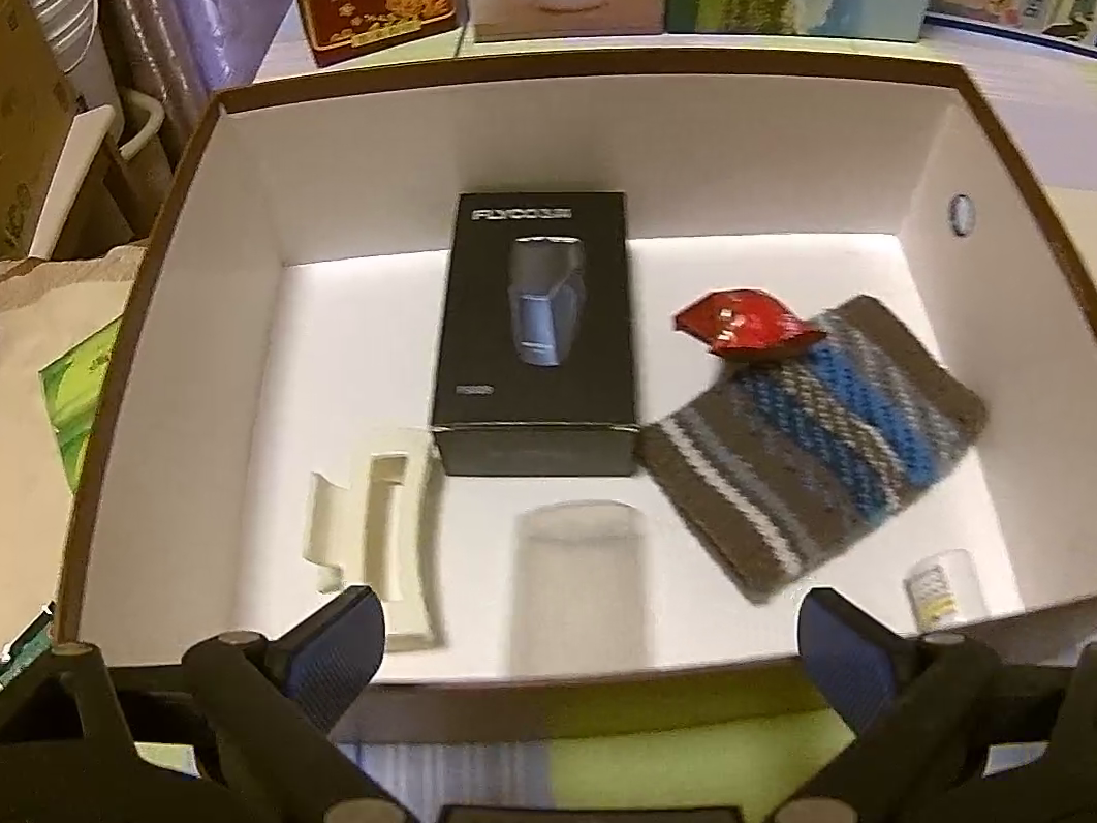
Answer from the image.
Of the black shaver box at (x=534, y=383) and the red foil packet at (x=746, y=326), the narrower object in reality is the red foil packet.
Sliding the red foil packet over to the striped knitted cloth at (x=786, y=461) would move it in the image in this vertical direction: down.
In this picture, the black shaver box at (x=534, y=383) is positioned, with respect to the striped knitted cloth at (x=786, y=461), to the left.
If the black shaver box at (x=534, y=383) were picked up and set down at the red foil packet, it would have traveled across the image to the right.
